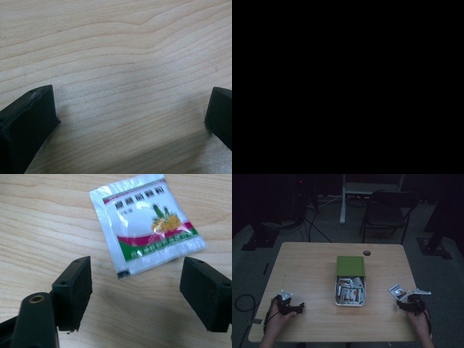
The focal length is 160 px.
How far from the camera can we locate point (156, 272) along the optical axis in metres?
0.117

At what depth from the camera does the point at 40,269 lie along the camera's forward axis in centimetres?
12.8

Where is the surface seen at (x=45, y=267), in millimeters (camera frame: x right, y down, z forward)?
(-57, 5, 128)

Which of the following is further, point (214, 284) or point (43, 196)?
point (43, 196)

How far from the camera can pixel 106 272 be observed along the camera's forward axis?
12.1 centimetres

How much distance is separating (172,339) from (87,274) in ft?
0.225

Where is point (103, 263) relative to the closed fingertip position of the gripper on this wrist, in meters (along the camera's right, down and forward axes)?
(-0.022, -0.007, 0.012)

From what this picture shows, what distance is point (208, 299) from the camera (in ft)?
0.228

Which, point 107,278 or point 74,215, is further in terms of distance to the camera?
point 74,215

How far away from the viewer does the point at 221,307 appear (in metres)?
0.065

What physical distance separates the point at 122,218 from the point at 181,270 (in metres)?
0.063

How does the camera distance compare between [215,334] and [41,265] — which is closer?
[215,334]

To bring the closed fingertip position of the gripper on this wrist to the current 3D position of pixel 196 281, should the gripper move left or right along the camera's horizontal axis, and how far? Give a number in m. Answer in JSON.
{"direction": "right", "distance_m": 0.029}

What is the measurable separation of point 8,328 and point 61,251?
7.8cm

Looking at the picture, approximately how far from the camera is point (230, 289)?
62mm

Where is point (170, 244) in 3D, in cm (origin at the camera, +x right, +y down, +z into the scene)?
(4.2, -1.3, 12.0)

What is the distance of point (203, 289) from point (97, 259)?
7.8 centimetres

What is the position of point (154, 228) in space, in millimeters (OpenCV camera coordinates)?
(31, -26, 125)

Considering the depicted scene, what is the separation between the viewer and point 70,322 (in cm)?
7.0

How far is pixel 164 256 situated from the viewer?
11.8 centimetres

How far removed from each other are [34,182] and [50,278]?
0.360 ft

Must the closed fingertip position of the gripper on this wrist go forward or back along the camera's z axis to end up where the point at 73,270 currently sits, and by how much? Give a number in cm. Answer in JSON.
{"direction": "back", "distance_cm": 3.3}

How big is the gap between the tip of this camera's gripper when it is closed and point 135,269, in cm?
0.6

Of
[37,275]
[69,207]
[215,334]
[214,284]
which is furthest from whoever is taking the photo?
[69,207]

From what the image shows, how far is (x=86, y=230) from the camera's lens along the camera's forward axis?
137 mm

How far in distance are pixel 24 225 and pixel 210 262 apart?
16.2 cm

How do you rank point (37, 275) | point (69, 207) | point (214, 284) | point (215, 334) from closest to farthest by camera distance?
point (214, 284) → point (215, 334) → point (37, 275) → point (69, 207)
